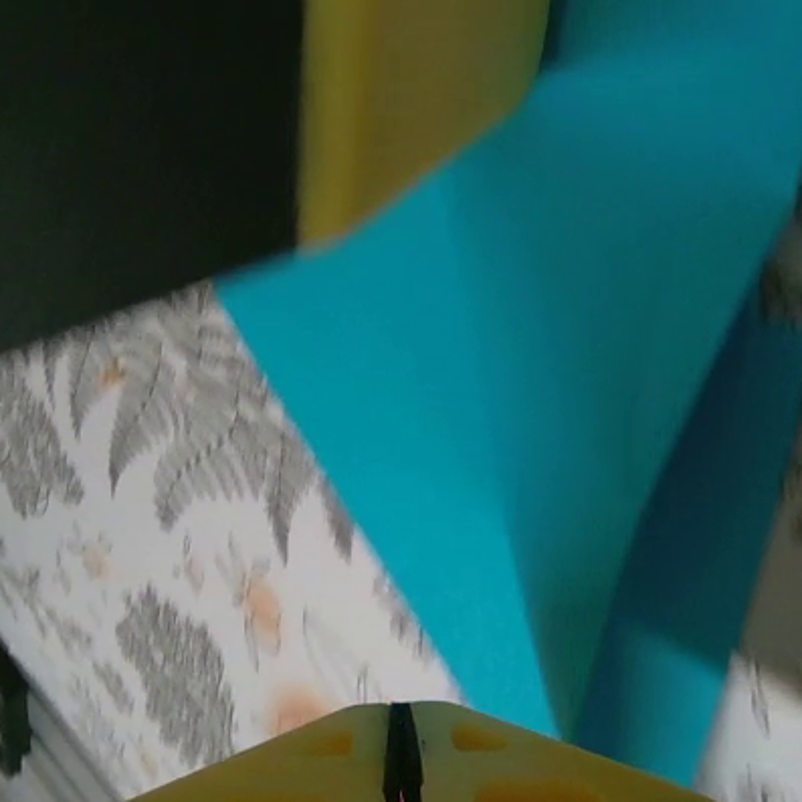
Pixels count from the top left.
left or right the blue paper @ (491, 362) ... Right
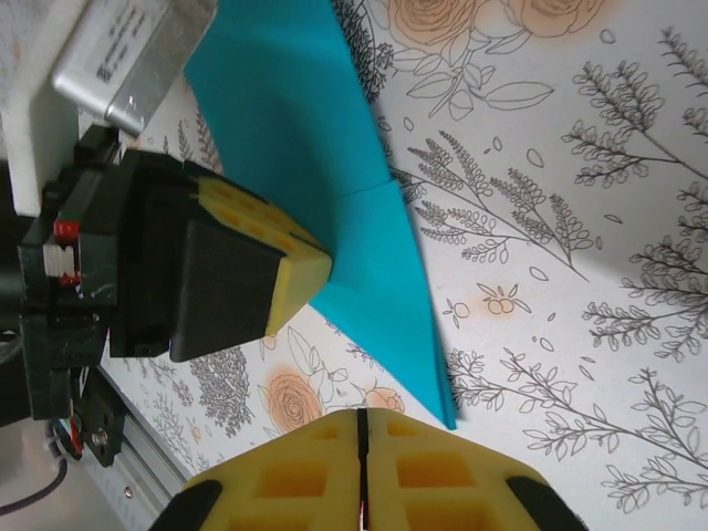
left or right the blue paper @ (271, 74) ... Left
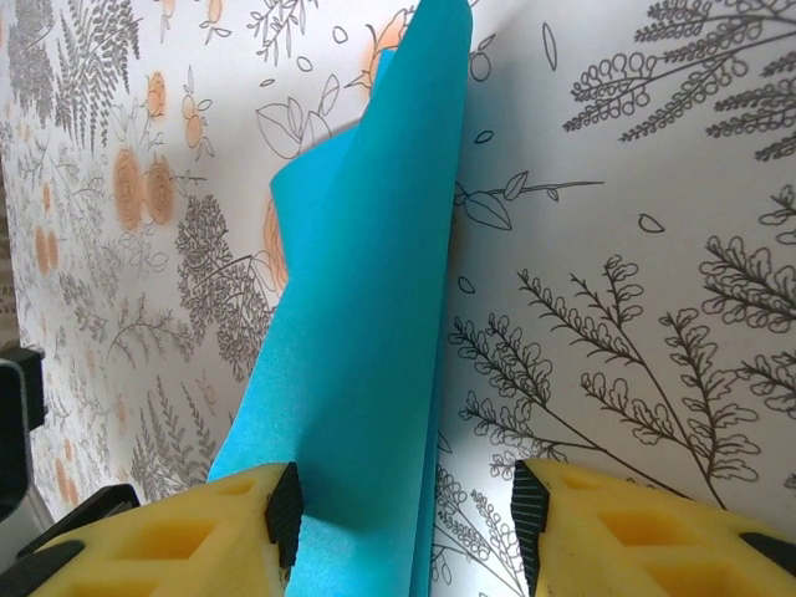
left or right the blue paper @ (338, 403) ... Left
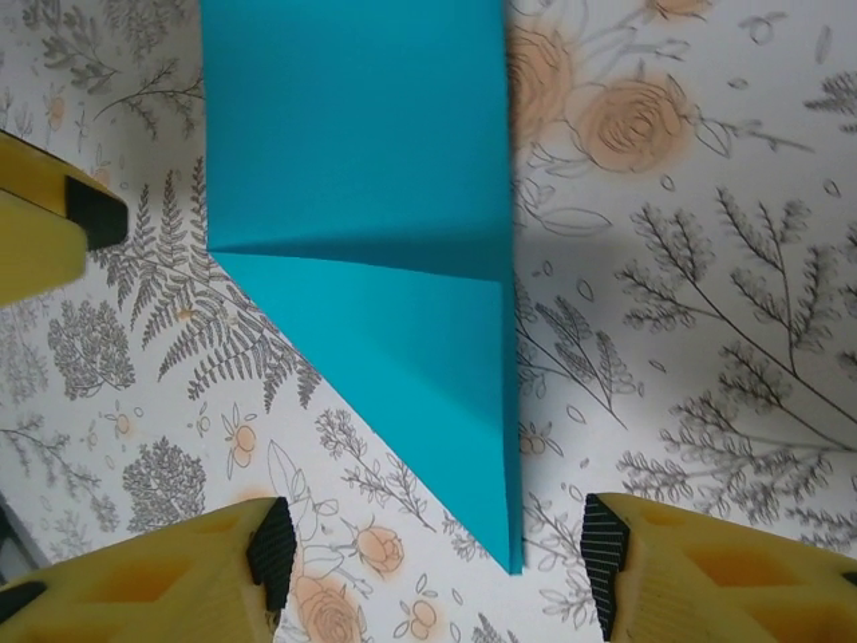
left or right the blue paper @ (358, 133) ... Left
